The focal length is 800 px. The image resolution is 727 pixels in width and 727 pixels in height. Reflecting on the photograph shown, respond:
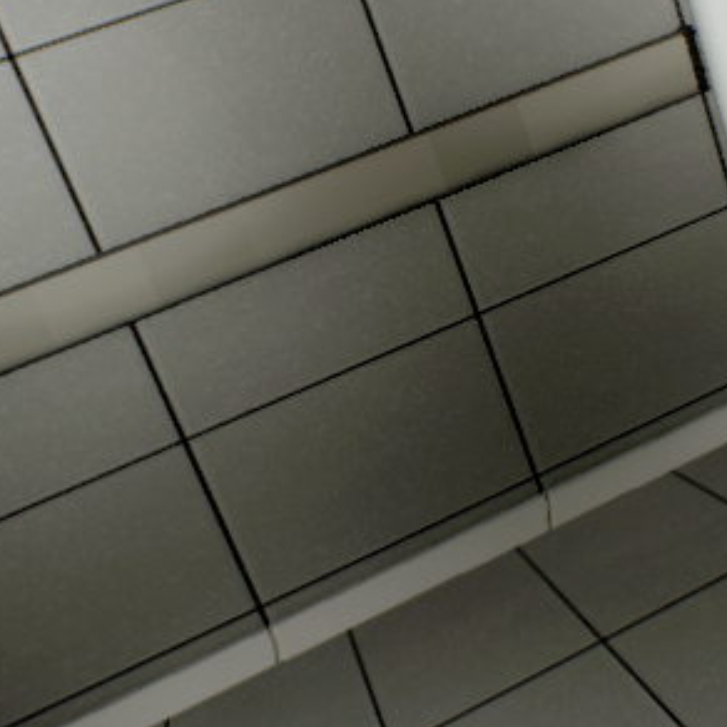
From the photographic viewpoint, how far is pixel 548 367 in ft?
7.13

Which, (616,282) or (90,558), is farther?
(616,282)

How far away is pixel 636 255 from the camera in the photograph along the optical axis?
7.09ft

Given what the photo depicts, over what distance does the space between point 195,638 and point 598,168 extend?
162cm

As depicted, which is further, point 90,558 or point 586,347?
point 586,347

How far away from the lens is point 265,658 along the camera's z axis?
7.05 feet

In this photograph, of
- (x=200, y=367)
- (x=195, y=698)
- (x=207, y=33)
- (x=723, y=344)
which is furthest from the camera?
(x=723, y=344)

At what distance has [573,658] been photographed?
5.76 ft

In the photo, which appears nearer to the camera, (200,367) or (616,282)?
(200,367)

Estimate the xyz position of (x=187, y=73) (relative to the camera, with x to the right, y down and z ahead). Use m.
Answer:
(-0.41, -0.69, 1.83)

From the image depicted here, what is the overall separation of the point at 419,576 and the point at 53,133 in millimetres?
1448

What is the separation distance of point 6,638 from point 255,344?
3.04 ft

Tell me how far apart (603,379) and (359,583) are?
2.83ft

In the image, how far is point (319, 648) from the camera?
2.15 meters

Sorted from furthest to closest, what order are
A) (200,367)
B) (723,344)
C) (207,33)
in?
(723,344) > (200,367) > (207,33)

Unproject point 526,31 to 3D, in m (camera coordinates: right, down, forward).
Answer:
(0.42, -0.86, 1.97)

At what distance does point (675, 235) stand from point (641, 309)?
0.23m

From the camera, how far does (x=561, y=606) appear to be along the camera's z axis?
1.93 m

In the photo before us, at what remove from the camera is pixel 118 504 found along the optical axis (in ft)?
6.60

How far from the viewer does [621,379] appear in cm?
223

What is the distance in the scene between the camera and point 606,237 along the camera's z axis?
2131 mm

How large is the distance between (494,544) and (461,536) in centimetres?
10

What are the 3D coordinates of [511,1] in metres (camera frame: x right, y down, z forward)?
(0.38, -0.93, 1.95)
